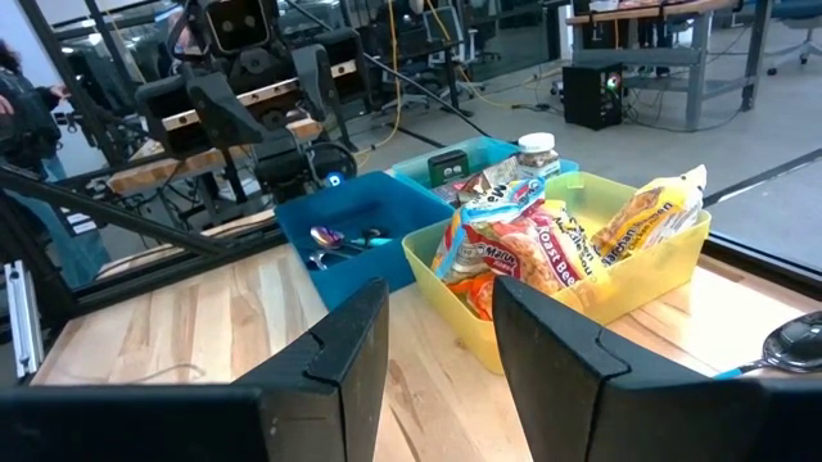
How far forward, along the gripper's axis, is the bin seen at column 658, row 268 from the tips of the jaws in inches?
9.4 in
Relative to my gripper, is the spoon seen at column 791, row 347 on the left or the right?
right
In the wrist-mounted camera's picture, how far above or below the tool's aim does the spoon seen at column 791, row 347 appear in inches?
down by 5.2 in
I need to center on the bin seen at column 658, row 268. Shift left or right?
right
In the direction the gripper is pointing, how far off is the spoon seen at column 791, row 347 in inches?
6.2 in
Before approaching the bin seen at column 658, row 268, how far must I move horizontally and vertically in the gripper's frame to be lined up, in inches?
right by 8.3 in, down by 4.3 in
